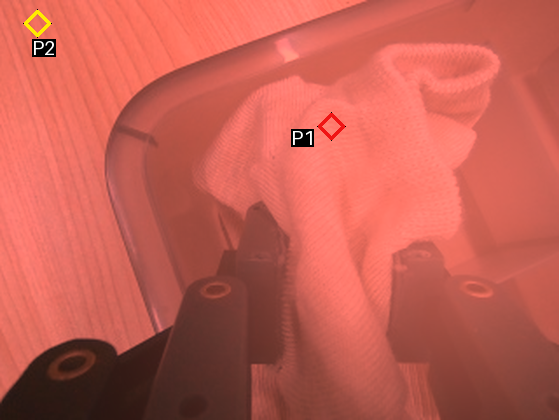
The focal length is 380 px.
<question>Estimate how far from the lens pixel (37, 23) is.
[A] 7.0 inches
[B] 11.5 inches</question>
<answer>[A] 7.0 inches</answer>
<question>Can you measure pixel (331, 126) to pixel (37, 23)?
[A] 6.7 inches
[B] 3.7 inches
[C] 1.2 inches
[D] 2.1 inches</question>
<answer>[A] 6.7 inches</answer>
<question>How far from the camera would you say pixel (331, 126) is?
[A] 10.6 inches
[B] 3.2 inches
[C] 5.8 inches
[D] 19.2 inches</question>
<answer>[B] 3.2 inches</answer>
